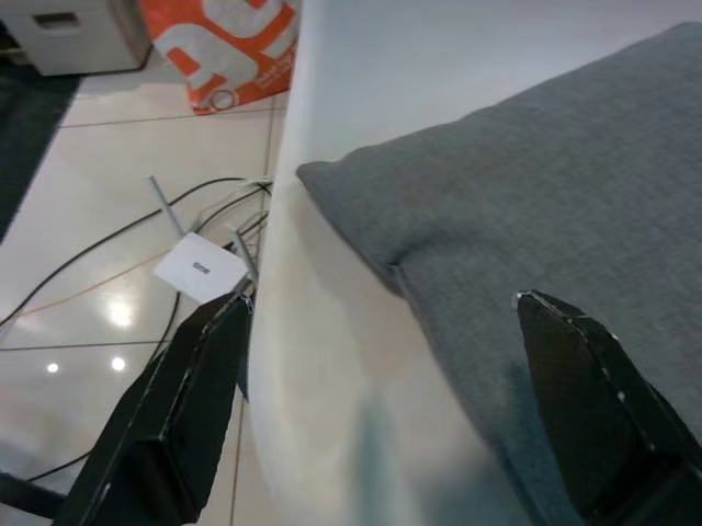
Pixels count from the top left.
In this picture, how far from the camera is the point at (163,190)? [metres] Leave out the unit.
0.891
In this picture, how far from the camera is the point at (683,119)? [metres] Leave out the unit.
0.219
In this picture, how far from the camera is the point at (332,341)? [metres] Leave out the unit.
0.257
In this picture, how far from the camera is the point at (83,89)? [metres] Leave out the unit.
1.085
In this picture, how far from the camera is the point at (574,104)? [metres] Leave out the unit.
0.236
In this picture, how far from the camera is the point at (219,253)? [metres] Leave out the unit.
0.768
